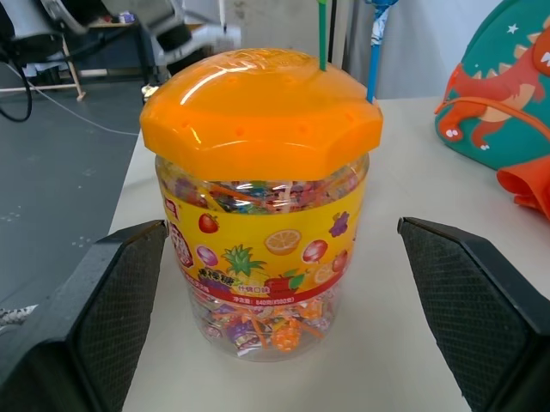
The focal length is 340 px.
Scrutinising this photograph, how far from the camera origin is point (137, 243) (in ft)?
0.263

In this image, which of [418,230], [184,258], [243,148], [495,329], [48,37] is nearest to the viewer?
[495,329]

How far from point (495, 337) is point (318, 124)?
0.123 metres

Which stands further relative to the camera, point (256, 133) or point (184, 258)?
point (184, 258)

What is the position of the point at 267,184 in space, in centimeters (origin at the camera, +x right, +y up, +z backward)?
(-0.1, 1.1, -17.0)

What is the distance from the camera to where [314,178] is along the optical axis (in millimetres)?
165

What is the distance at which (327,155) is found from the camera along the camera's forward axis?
6.41 inches

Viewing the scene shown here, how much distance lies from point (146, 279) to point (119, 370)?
0.075ft

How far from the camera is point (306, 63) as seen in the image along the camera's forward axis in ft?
0.680

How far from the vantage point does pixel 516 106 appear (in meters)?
0.492

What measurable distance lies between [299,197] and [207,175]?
1.88 inches

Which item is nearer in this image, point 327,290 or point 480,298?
point 480,298

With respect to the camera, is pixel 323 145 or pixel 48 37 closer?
pixel 323 145

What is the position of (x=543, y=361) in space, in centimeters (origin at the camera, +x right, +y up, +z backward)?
(4.4, -2.5, -5.4)

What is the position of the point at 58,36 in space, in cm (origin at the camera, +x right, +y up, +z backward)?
(-21.0, 16.7, -33.2)

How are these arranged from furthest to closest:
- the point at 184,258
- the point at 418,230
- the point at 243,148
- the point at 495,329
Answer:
the point at 184,258, the point at 243,148, the point at 418,230, the point at 495,329

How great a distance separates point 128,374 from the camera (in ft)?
0.234

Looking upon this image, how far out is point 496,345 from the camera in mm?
61

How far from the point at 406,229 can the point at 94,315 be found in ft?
0.278

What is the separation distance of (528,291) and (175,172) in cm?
16.3

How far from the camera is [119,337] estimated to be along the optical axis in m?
0.067

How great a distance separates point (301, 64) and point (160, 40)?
22.5 cm

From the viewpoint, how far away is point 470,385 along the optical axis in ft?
0.221
